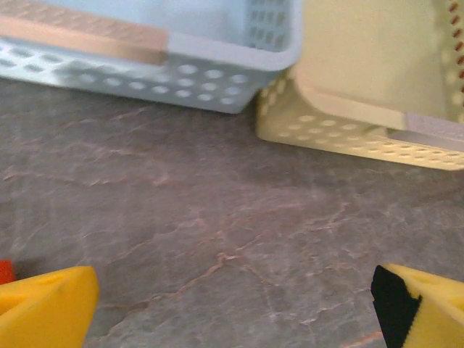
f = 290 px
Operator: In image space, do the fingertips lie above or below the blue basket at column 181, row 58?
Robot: below
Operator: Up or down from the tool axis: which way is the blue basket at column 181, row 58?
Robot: up
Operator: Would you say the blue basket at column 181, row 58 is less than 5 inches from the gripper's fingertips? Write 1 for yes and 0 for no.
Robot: 1
